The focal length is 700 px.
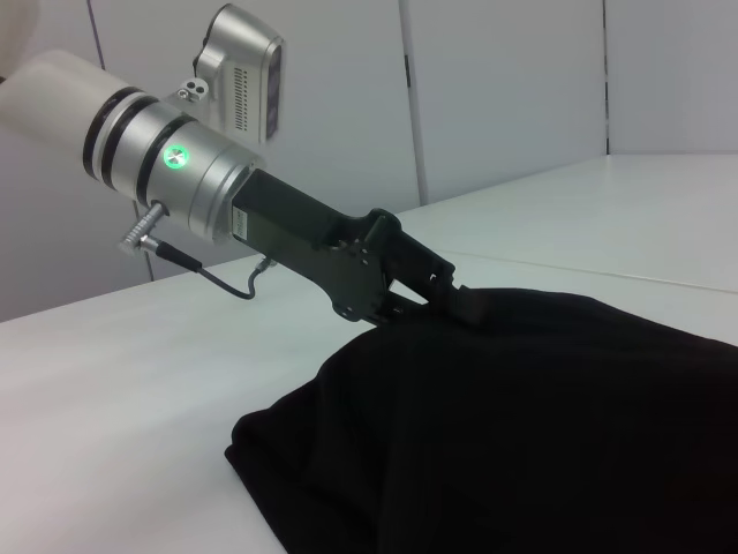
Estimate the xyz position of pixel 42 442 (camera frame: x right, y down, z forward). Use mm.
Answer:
(-202, 99, 428)

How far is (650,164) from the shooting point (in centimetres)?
109.8

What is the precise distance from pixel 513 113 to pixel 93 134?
872mm

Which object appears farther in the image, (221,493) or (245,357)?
(245,357)

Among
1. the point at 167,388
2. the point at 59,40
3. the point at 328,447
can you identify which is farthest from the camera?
the point at 59,40

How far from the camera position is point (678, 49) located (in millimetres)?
1085

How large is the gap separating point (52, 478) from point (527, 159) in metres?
0.930

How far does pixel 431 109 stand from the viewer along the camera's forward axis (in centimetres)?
104.0

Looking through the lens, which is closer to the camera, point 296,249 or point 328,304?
point 296,249

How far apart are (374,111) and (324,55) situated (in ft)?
0.343

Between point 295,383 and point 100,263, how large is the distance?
1.723 feet

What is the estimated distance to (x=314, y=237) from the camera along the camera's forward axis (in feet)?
1.163

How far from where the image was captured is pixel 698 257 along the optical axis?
1.971 feet

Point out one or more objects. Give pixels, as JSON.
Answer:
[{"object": "soft black hump", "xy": [496, 428]}]

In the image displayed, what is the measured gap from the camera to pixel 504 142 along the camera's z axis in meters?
1.121

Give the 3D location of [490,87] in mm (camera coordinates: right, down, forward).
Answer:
(177, -296, 1084)

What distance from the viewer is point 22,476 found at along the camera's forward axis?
0.390 meters

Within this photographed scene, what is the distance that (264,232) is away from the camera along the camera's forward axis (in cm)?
36.4
